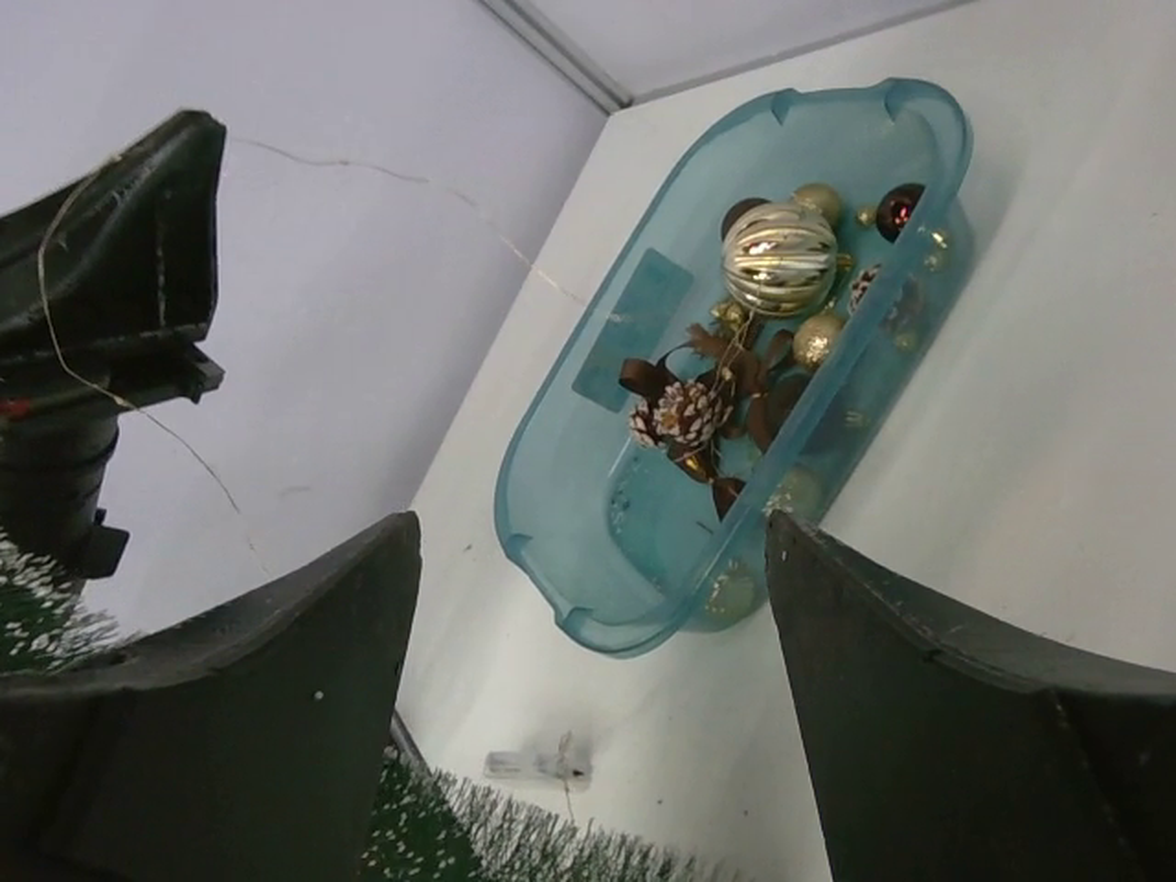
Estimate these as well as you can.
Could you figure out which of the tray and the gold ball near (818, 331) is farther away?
the tray
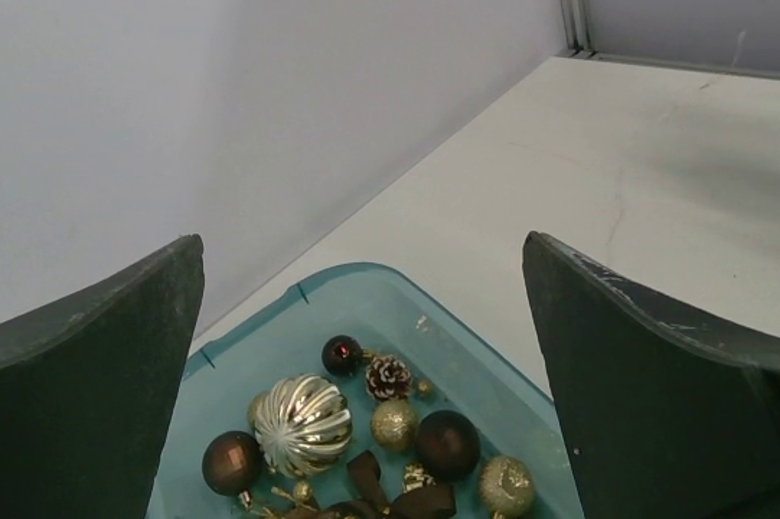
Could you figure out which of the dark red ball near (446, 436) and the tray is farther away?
the tray
